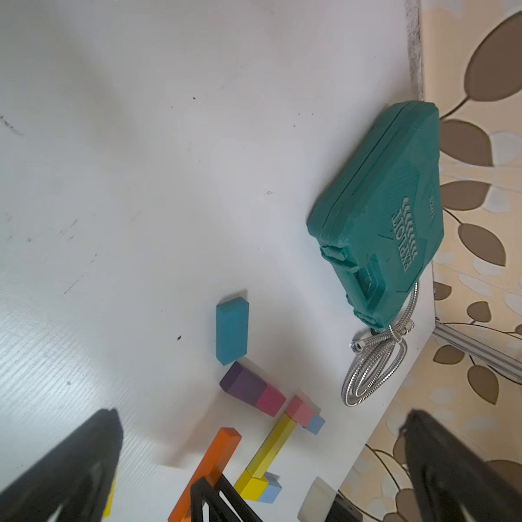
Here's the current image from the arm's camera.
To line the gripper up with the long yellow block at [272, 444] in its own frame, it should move 1.4 centimetres to the right and 31.8 centimetres down.
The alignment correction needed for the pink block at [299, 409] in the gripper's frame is 5.5 centimetres to the right and 28.9 centimetres down.
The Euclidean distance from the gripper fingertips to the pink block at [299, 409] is 37.2 centimetres.
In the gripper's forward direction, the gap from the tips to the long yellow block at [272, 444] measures 19.6 centimetres.
